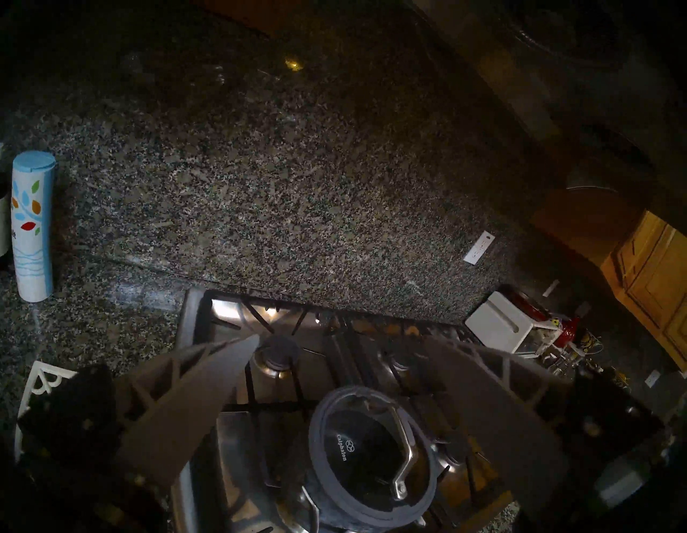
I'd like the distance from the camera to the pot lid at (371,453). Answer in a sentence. Its depth is about 24.3 cm.
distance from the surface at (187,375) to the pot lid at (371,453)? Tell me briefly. ~24.4 cm
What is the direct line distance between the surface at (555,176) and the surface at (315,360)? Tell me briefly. Roughly 90.2 cm in a straight line.
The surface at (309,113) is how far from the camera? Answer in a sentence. The surface at (309,113) sits about 42.2 cm away.
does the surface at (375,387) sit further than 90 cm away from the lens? nope
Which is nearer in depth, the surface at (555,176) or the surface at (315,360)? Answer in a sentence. It looks like the surface at (315,360) is nearer.
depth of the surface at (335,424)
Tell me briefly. Approximately 25.6 cm.
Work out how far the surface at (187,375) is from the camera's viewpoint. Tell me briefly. Looks like 6.9 cm.
